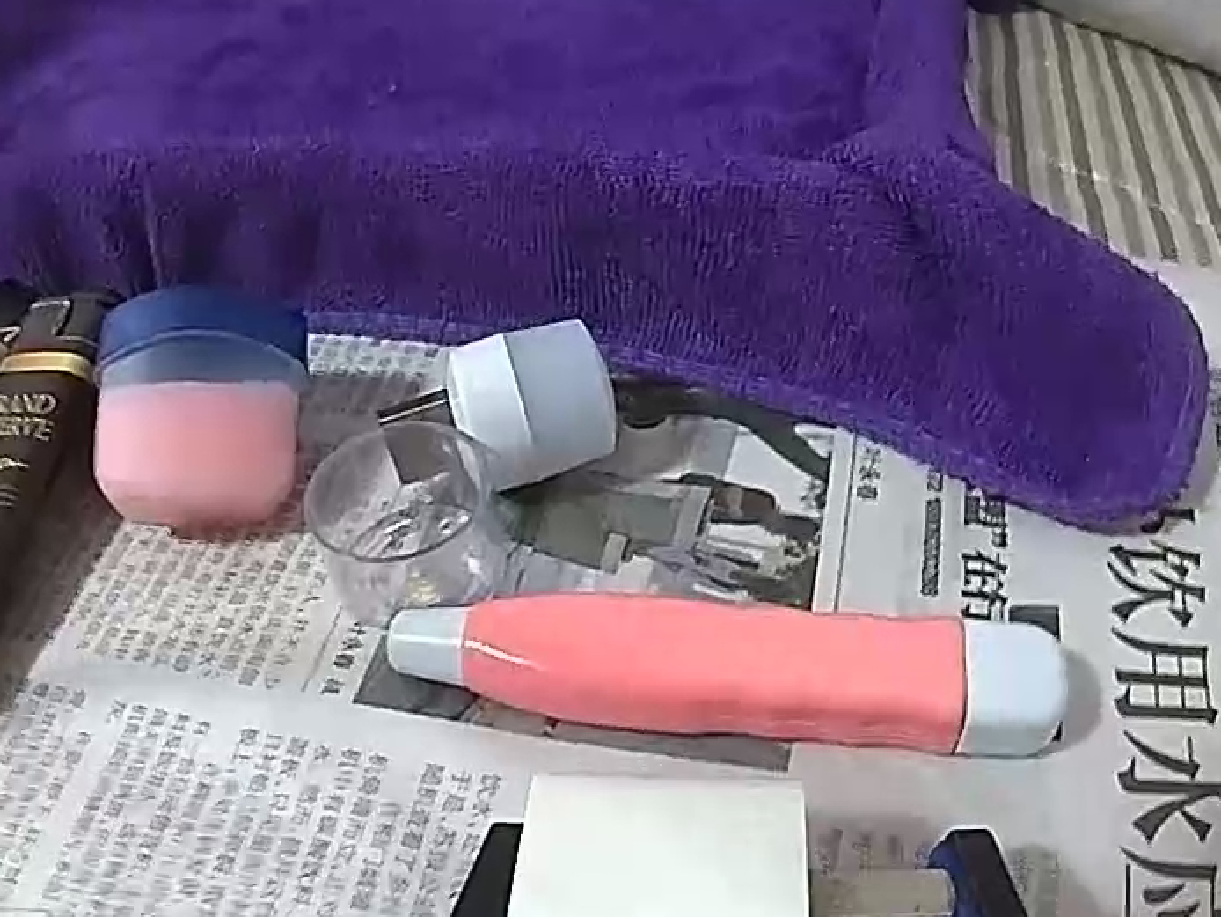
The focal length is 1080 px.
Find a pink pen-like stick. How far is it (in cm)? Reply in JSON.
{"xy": [720, 680], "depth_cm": 13.6}
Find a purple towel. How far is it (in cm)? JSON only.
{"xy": [438, 90], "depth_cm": 24.7}
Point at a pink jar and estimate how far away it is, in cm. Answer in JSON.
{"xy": [196, 425], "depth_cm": 15.0}
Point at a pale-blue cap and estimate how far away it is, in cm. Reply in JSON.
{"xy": [1016, 687], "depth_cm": 13.4}
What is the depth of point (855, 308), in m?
0.162
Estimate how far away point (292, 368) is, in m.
0.161
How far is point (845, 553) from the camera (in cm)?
16.1
